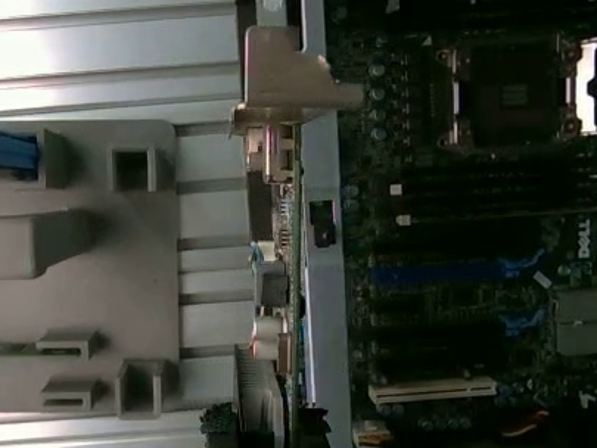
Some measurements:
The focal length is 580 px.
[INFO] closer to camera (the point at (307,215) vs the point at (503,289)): point at (307,215)
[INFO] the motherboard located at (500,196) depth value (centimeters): 41.0
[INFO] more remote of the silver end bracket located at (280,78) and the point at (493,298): point at (493,298)
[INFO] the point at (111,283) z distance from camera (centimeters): 39.7
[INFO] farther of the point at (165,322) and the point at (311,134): point at (165,322)
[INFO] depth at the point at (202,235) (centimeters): 40.6
